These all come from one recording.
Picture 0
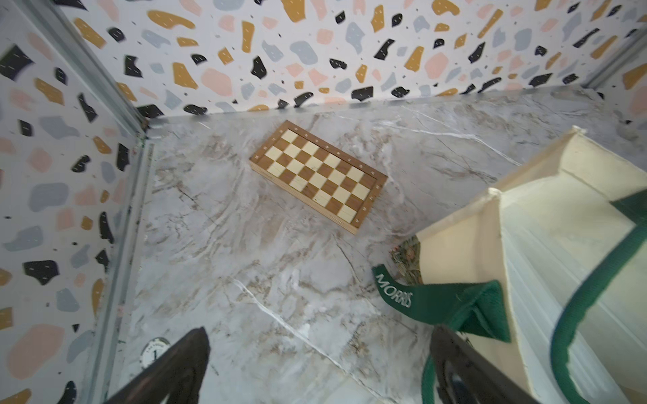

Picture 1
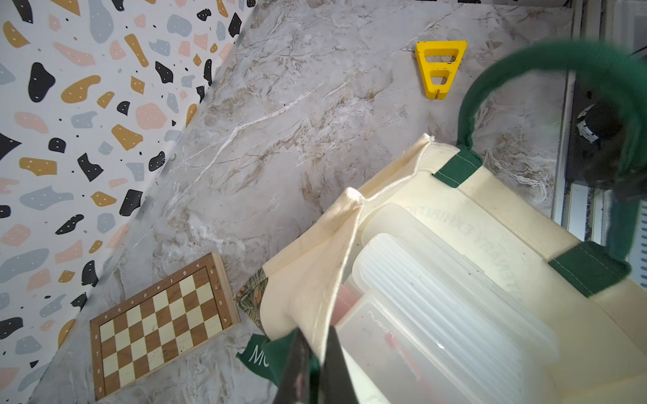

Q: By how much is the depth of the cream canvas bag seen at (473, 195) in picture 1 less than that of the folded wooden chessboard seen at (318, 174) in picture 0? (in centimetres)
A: 16.7 cm
